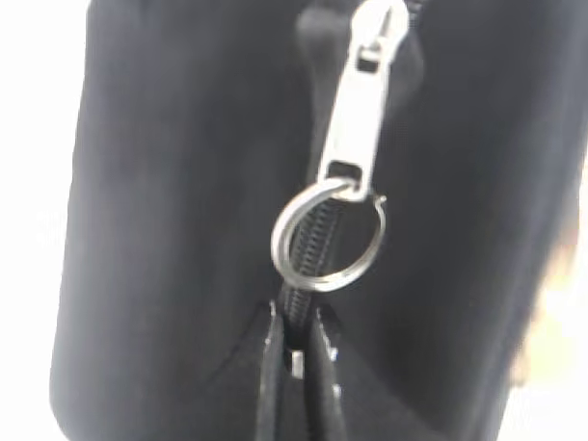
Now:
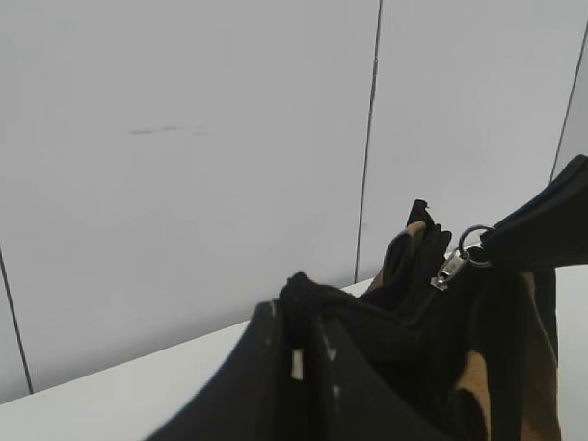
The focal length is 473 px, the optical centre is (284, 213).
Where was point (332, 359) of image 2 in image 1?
on the gripper
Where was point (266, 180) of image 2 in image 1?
out of view
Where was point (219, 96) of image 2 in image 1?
out of view
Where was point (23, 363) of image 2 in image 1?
out of view
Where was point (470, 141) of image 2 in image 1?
out of view
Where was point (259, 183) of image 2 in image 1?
out of view
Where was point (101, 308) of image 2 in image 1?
out of view
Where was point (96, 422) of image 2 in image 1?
out of view
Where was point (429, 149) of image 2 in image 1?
out of view
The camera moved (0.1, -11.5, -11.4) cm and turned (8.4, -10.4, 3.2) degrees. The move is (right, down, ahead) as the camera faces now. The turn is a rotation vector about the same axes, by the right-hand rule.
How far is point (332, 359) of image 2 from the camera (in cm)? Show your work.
Same point in image 1: it moves with the camera, so can't triangulate
Depth: about 8.9 cm
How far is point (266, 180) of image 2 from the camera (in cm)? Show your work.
Same point in image 1: out of view, so can't triangulate
Depth: about 50.7 cm
